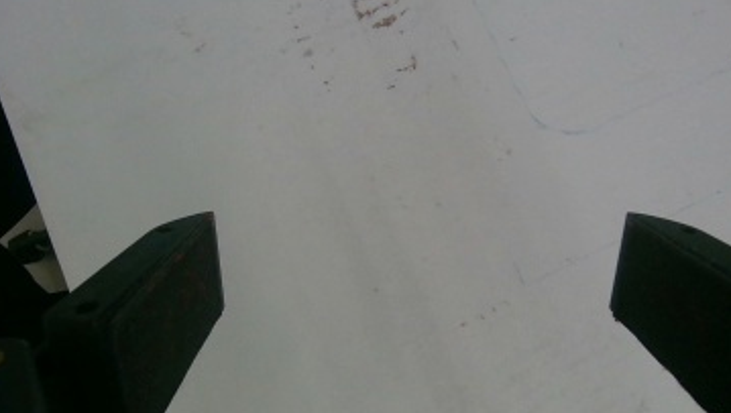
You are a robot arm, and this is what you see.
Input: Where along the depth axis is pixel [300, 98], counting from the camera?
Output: Close to 281 mm.
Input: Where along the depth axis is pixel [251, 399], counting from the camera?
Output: Close to 261 mm.
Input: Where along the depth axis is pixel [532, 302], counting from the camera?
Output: Close to 273 mm.
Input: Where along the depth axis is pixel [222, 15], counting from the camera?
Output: Close to 285 mm.
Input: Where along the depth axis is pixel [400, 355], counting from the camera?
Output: Close to 266 mm.
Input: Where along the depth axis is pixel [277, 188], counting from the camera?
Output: Close to 275 mm.
